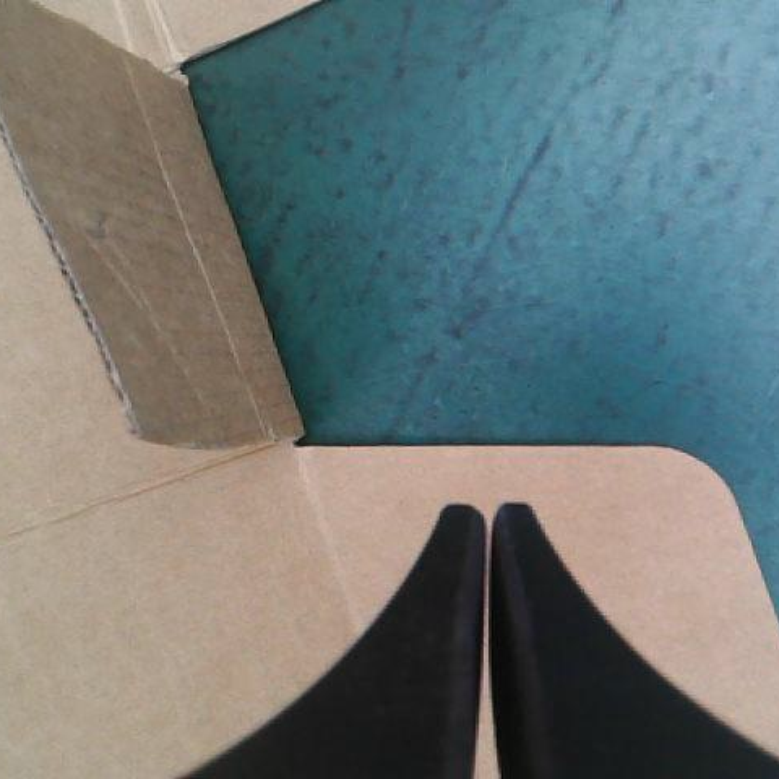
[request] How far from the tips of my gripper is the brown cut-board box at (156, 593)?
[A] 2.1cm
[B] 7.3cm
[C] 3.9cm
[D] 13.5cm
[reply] D
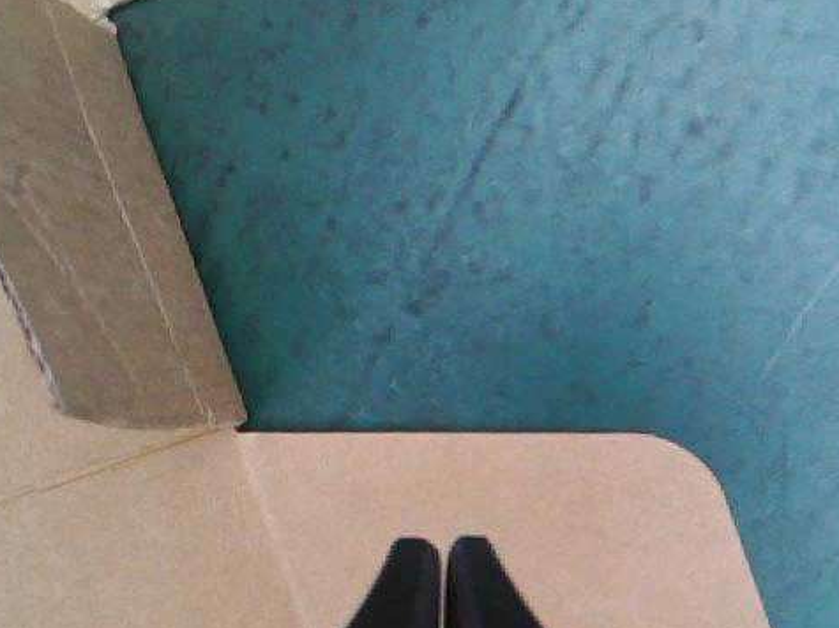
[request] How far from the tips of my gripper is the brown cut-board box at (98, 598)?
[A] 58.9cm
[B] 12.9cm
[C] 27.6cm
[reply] B
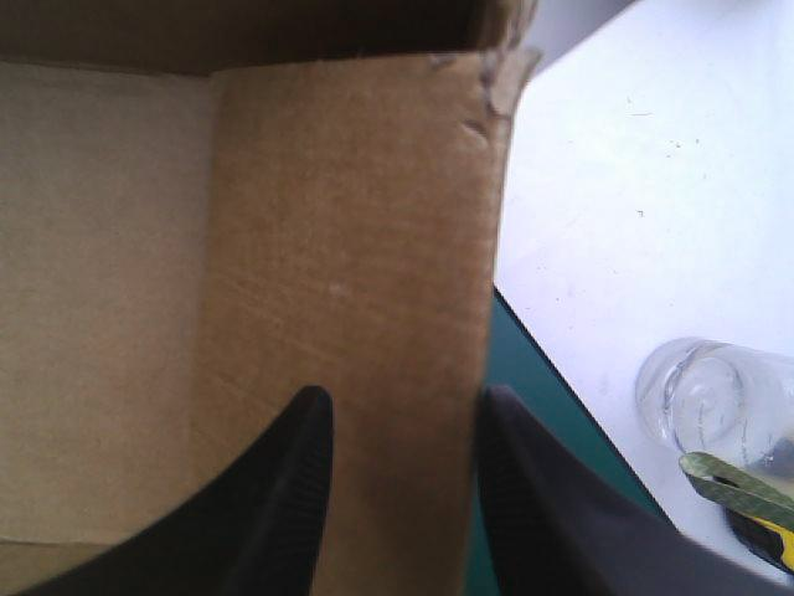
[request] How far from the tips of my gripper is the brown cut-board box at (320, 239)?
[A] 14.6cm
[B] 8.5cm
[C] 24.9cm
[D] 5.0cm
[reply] D
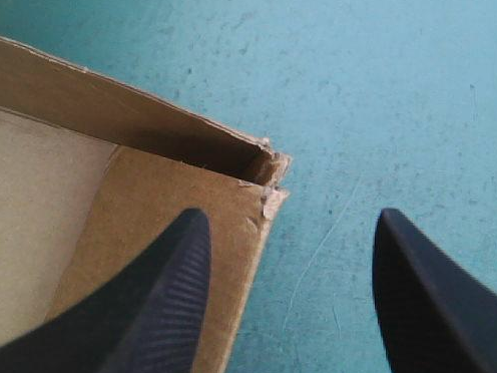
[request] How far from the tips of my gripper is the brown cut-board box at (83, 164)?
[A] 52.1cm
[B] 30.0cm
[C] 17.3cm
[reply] C
